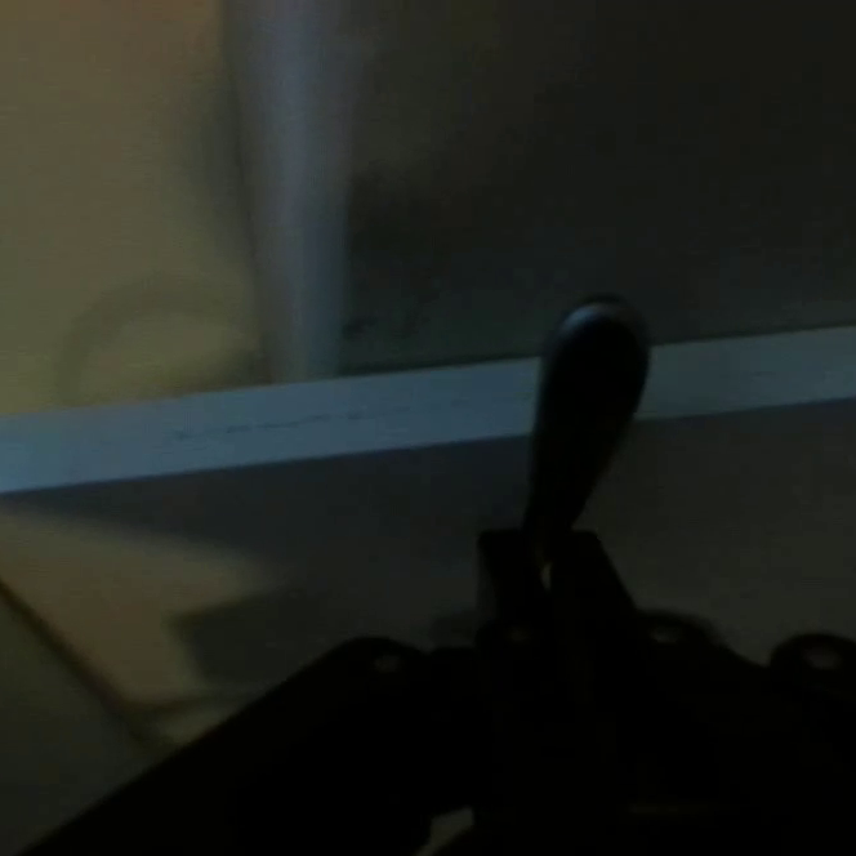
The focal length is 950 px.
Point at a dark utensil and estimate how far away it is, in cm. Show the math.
Position in the image: (593, 366)
Opposite edges: (534, 426), (619, 443)
Span in pixels = √((619 - 534)² + (443 - 426)²) = 87 px
True span ≈ 1.1 cm
Depth = focal length × true span / span in pixels = 950 × 1.1 / 87 = 12.0 cm
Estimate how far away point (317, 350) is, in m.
0.141
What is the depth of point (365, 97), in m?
0.098
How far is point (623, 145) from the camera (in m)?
0.109
